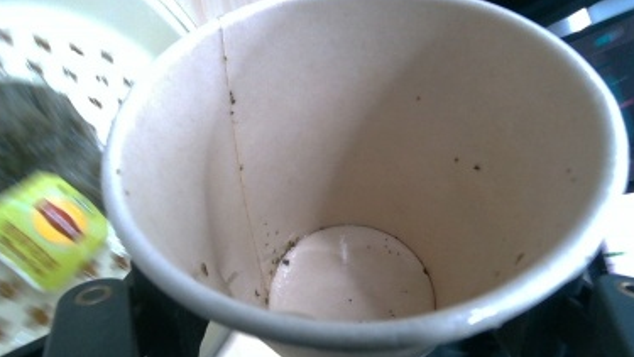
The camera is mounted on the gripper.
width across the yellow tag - 3.4 centimeters.
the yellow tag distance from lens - 10.5 centimeters.
